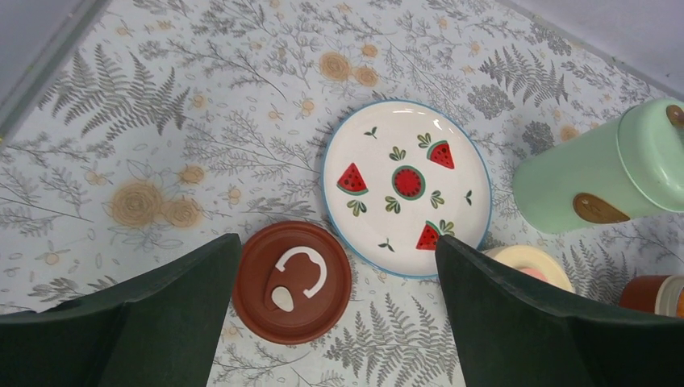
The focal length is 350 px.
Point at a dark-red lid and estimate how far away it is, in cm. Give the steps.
Pixel: (295, 261)
Endpoints: (279, 342), (308, 223)
Span in the image = √((308 - 279)² + (342 - 223)²) = 122 px
True span ≈ 11.1 cm
Depth = focal length × true span / span in the image = 350 × 11.1 / 122 = 31.8 cm
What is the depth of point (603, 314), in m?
0.066
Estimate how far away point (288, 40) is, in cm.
41.0
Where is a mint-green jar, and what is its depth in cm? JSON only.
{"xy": [606, 179], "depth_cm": 33.1}
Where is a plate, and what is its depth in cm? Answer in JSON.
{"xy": [406, 193], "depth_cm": 39.2}
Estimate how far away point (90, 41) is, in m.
0.348
